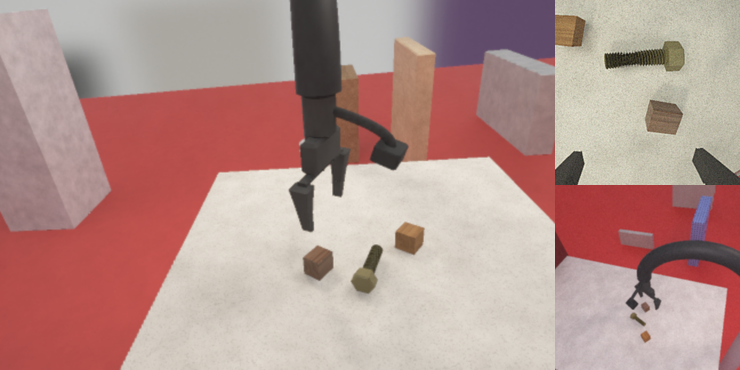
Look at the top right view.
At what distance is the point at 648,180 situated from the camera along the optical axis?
10.00 inches

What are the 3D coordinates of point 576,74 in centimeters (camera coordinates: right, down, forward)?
(-9.2, -2.4, 17.8)

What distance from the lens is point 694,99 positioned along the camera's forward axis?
0.21m

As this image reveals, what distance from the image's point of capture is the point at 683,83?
0.20 meters

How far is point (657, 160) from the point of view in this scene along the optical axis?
23.8 cm

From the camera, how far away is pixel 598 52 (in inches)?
6.83

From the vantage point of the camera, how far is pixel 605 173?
0.24 meters

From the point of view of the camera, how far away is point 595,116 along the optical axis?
200 millimetres

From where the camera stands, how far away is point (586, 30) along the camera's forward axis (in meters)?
0.16

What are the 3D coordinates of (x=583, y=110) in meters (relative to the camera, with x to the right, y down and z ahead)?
(-0.090, 0.026, 0.195)

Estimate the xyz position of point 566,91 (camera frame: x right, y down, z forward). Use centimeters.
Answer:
(-11.1, -0.1, 18.3)

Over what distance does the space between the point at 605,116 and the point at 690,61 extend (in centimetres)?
14.0

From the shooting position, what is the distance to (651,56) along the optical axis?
0.16 m
